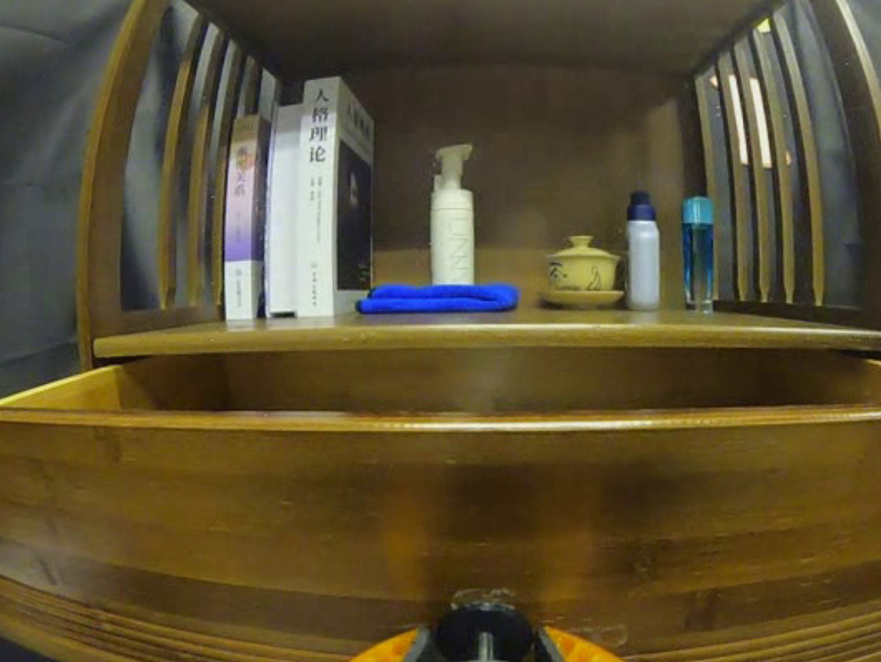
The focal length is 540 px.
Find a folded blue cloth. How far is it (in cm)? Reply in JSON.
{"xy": [439, 298], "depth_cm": 48.2}
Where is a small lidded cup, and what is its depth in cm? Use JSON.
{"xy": [585, 266], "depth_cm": 50.1}
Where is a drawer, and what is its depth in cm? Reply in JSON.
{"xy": [492, 518], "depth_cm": 14.4}
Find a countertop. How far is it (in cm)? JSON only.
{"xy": [770, 330], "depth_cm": 28.5}
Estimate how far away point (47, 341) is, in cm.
71.6
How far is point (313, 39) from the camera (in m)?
0.444
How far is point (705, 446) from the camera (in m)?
0.139
